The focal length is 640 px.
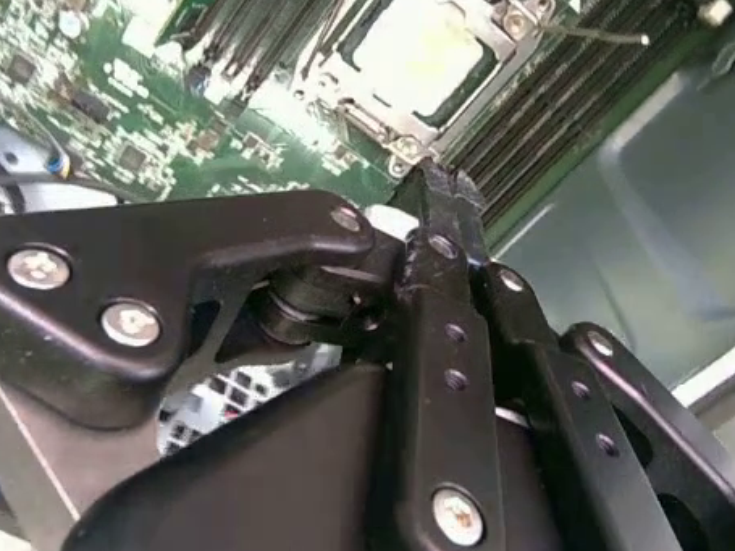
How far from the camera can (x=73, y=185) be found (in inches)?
11.64

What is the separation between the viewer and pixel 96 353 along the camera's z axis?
0.215 ft

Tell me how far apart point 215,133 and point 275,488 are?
0.248 metres

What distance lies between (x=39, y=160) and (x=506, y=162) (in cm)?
22.3

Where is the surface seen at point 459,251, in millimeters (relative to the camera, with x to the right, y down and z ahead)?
(18, -5, 125)

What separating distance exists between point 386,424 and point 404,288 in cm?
3.2

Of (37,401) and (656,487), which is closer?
(37,401)

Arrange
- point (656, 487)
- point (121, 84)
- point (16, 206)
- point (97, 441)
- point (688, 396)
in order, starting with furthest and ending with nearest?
1. point (16, 206)
2. point (121, 84)
3. point (688, 396)
4. point (656, 487)
5. point (97, 441)

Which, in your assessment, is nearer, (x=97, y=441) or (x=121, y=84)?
(x=97, y=441)

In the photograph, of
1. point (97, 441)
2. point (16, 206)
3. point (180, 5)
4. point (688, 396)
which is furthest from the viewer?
point (16, 206)

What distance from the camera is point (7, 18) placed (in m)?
0.266

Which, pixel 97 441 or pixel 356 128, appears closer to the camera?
pixel 97 441

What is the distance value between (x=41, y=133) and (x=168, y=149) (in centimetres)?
5.9

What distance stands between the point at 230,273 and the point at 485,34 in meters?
0.199

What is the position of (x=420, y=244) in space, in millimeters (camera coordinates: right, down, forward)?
(10, -6, 120)

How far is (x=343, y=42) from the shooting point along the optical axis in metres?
0.261

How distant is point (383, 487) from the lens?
0.067m

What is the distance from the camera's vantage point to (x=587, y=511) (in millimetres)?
74

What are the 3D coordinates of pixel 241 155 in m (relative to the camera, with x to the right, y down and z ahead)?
(-0.058, -0.055, 0.296)

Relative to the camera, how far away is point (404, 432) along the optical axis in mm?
71

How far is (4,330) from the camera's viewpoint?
66 millimetres

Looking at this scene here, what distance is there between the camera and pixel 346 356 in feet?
0.372

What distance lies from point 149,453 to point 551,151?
0.251 meters
